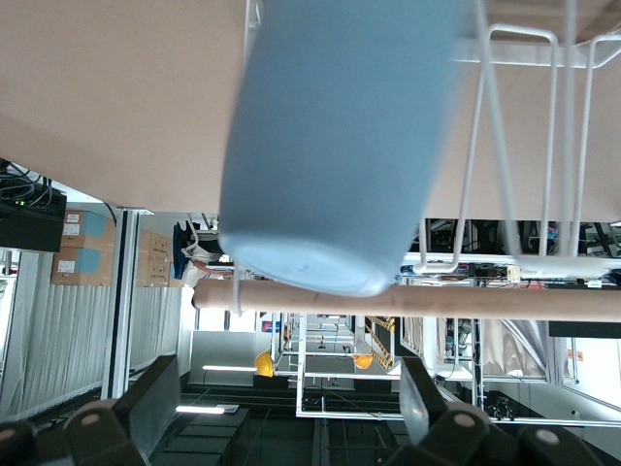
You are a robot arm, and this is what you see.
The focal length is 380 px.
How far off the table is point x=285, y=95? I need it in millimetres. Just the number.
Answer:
117
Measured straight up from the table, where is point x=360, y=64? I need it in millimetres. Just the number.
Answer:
107
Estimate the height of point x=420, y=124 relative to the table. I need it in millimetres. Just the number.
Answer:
120
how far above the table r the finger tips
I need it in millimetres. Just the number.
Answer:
207
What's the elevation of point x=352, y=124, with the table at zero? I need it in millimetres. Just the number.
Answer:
125
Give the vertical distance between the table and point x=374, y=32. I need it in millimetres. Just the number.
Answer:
96
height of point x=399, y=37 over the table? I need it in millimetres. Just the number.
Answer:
96
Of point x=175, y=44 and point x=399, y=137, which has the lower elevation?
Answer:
point x=175, y=44
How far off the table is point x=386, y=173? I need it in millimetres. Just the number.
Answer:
136
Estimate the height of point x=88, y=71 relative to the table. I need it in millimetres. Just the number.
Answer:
0
